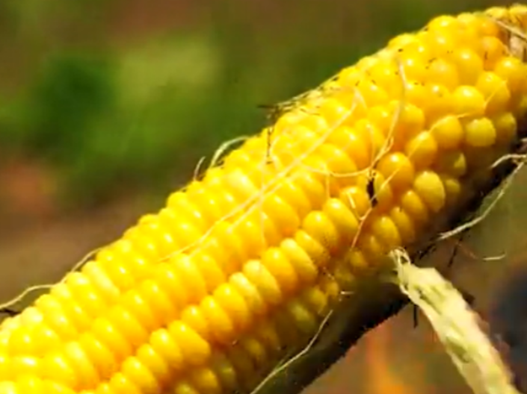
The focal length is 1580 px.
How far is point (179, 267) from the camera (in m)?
0.354
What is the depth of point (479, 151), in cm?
36.3
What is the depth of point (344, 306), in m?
0.373
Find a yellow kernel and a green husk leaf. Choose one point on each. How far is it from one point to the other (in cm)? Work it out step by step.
Yellow kernel: at (280, 269), depth ≈ 35.4 cm
Green husk leaf: at (463, 341), depth ≈ 36.5 cm
Offset across the image ≈ 4.6 cm
Depth offset = 36.5 - 35.4 = 1.1 cm
Straight-line distance = √(offset across the image² + depth offset²) = √(4.6² + 1.1²) = 4.7 cm
